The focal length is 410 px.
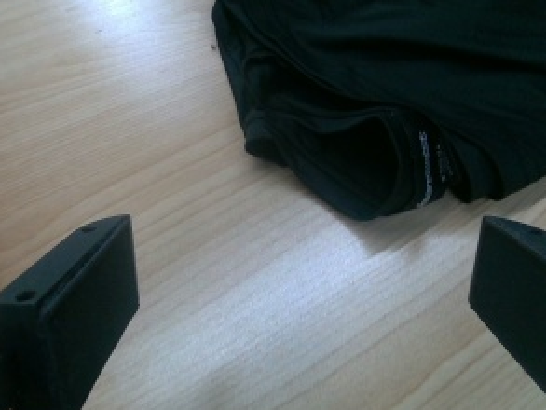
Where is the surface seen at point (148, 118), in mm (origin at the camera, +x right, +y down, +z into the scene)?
(-65, -45, 210)

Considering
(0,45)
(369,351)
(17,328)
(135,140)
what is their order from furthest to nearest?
(0,45)
(135,140)
(369,351)
(17,328)

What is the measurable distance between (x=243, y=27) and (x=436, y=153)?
0.129 metres

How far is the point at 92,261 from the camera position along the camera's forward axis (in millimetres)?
76

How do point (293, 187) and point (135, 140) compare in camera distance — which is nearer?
point (293, 187)

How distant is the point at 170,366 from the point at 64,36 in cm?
22.2

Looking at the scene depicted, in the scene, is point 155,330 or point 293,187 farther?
point 293,187

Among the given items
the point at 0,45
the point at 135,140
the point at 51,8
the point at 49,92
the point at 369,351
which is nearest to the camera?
the point at 369,351

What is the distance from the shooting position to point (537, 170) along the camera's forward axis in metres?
0.163

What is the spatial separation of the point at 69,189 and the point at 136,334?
0.265 ft

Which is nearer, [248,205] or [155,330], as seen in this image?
[155,330]

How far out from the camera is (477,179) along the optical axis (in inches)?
6.11

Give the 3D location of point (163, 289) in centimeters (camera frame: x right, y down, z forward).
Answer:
(-4.3, 3.3, 15.8)

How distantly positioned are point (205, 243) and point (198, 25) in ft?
0.515

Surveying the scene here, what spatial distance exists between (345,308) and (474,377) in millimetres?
48

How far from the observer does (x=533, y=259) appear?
2.97 inches

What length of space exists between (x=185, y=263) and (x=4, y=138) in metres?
0.127

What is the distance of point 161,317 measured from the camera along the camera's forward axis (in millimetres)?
152

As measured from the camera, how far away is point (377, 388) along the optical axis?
5.32 inches

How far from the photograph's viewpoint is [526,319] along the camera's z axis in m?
0.078

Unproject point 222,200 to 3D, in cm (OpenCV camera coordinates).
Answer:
(-2.2, -0.2, 18.0)

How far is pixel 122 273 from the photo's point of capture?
8.9 centimetres

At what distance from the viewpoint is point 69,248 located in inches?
3.06
